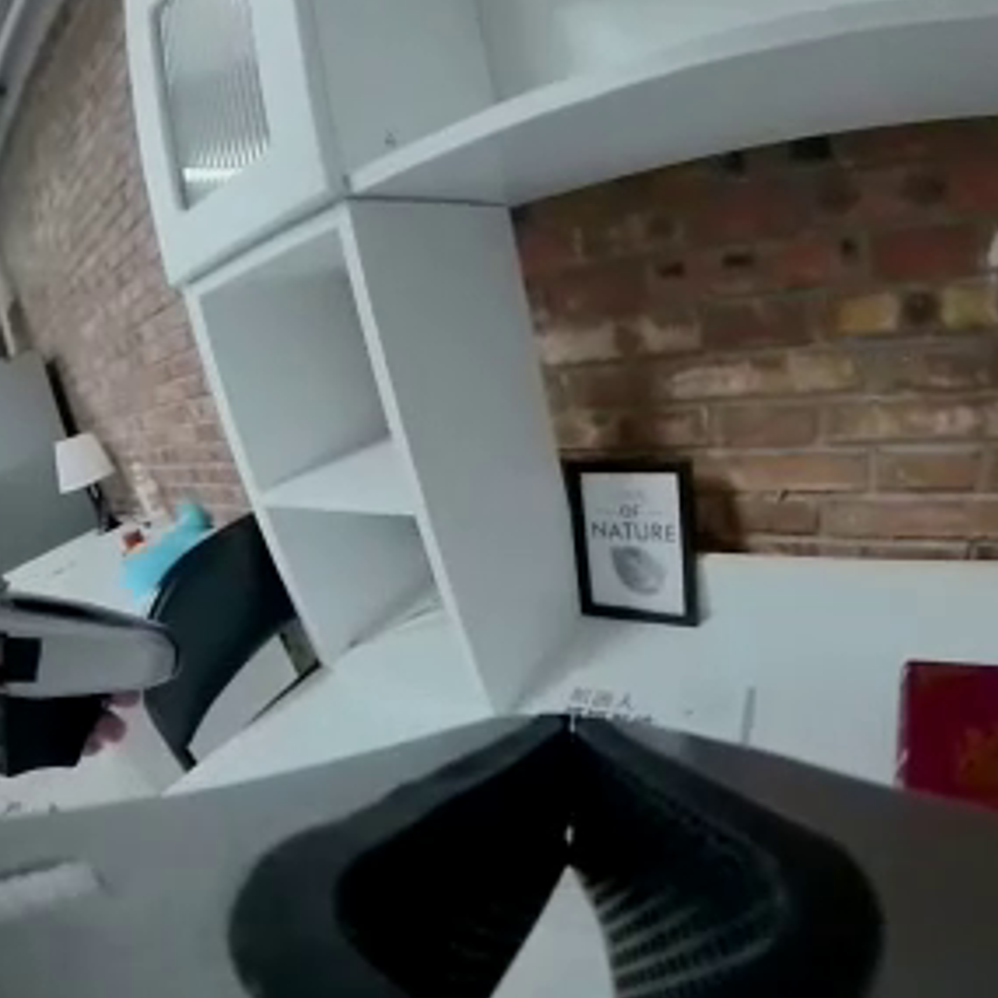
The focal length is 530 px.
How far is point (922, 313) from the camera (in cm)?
46.5
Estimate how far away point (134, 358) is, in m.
1.410
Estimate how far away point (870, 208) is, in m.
0.451
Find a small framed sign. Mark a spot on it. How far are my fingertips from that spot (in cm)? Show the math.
Where the fingertips would meet: pixel (534, 714), depth ≈ 10.7 cm
Small framed sign: pixel (628, 509), depth ≈ 61.9 cm
Forward = object depth − fingertip depth = 61.9 − 10.7 = 51.2 cm
Right of the fingertips ≈ 7.9 cm
Down from the fingertips ≈ -0.1 cm
Total distance = √(forward² + right² + down²) = √(51.2² + 7.9² + (-0.1)²) = 51.8 cm
